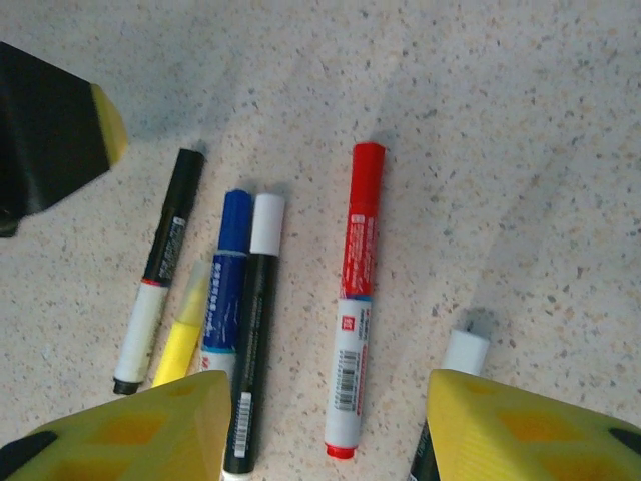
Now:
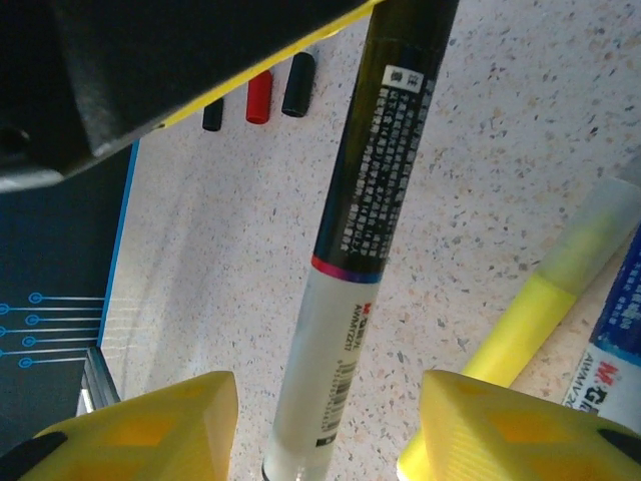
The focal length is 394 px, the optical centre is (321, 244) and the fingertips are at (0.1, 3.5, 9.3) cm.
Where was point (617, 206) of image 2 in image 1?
[203, 274]
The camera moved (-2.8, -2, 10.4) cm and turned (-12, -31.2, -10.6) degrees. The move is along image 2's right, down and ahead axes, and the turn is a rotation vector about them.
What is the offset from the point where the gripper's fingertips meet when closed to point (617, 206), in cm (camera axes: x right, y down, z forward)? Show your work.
Match in image 1: (203, 274)
Lens distortion: small
With the camera's turn undone = (203, 274) rotated by (12, 31.2, 10.6) degrees = (427, 188)
Shift in x = 427 − 617 = -190 px
Pixels from centre = 427 − 321 = 106 px
Depth = (focal length × move right − pixels from centre × move ahead) / shift = (394 × (-2.8) − 106 × 10.4) / (-190) = (-1103.2 − 1102.4) / (-190) = -2205.6 / (-190) = 11.6 cm
Right of the camera = (x − centre x) × depth / focal length = (617 − 321) × 11.6 / 394 = 8.7 cm
Down from the camera = (y − centre y) × depth / focal length = (206 − 244) × 11.6 / 394 = -1.1 cm
Offset = (right, down, depth) − fingertips = (8.7, -1.1, 11.6) − (0.1, 3.5, 9.3) = (8.6, -4.6, 2.3) cm
Is that point where the fingertips would close? no
